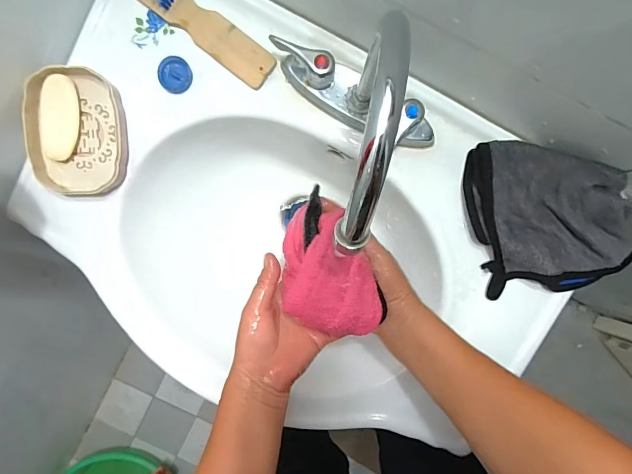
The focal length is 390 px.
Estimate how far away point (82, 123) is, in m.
0.410
